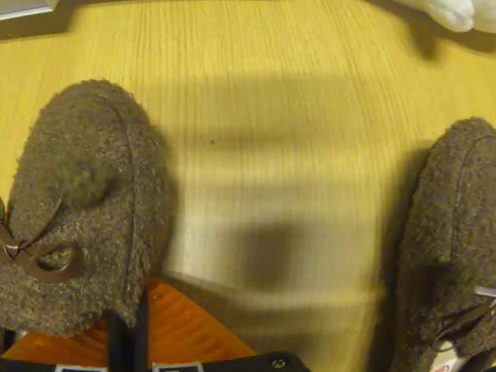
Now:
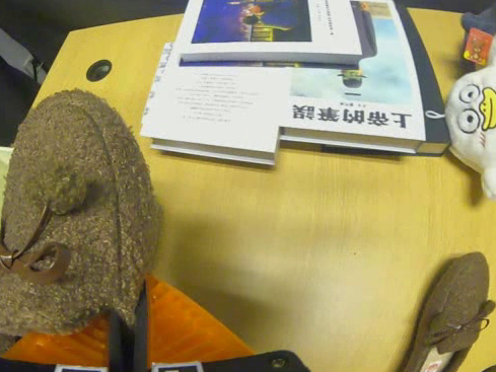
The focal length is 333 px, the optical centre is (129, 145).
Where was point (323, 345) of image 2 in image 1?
hidden
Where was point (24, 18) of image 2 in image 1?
out of view
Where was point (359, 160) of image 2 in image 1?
[203, 1]
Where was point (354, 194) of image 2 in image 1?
[196, 41]
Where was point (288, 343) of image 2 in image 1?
hidden
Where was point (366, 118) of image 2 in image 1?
out of view
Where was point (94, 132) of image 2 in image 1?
moved
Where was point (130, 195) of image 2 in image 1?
moved
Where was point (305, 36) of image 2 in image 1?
out of view
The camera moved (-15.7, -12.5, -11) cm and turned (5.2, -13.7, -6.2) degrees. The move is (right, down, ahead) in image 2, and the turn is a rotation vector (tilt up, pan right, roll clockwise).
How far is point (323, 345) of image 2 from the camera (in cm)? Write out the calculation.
Match in image 1: hidden, so can't triangulate
Depth by eye ≈ 25.0 cm
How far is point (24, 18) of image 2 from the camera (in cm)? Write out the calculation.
Match in image 1: out of view, so can't triangulate
Depth by eye ≈ 86.8 cm
